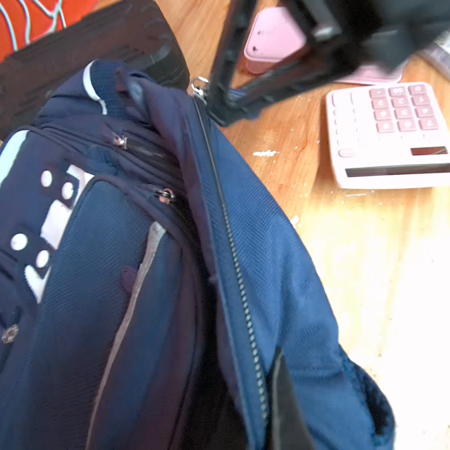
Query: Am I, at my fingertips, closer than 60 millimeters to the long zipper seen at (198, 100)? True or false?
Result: false
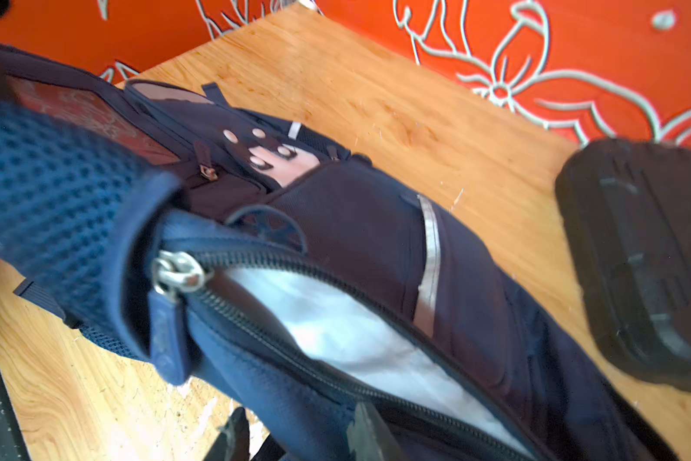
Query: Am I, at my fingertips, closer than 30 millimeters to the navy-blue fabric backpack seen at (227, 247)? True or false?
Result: false
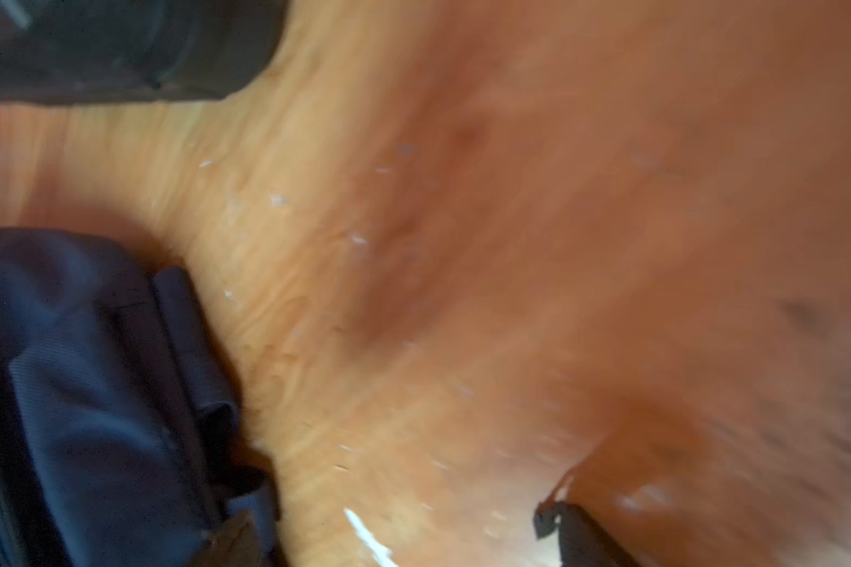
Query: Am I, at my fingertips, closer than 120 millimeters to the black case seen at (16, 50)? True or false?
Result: false
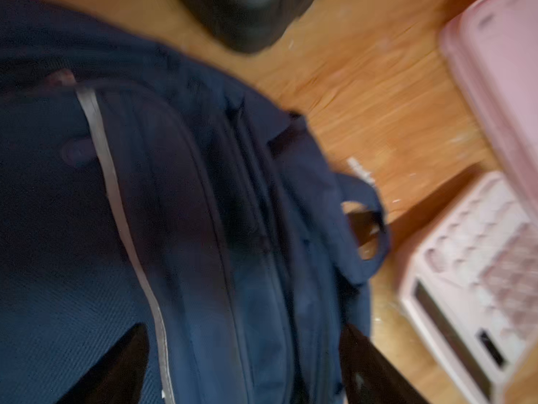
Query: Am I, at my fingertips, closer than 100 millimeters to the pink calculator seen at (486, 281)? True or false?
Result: false
